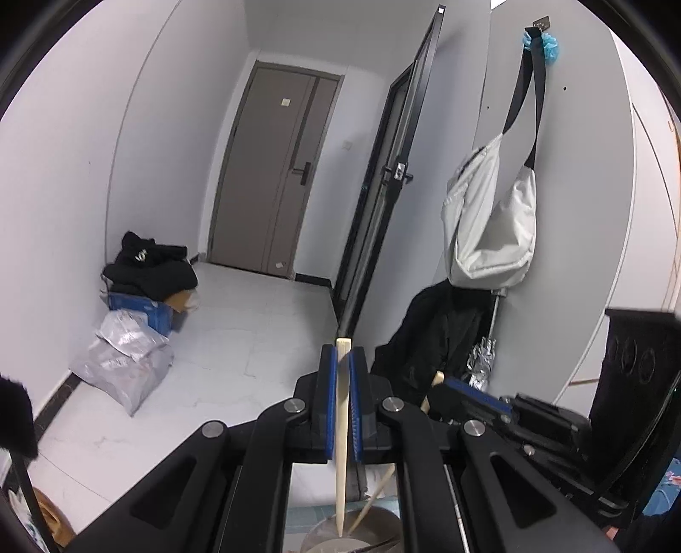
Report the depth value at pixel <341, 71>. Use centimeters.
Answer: About 179.2 cm
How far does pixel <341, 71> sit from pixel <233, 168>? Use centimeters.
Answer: About 136.8 cm
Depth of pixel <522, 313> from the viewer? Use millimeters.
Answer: About 414 mm
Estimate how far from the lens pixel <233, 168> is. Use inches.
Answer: About 80.1 in
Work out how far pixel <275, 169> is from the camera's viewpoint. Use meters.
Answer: About 2.097 m
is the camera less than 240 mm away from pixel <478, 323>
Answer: No
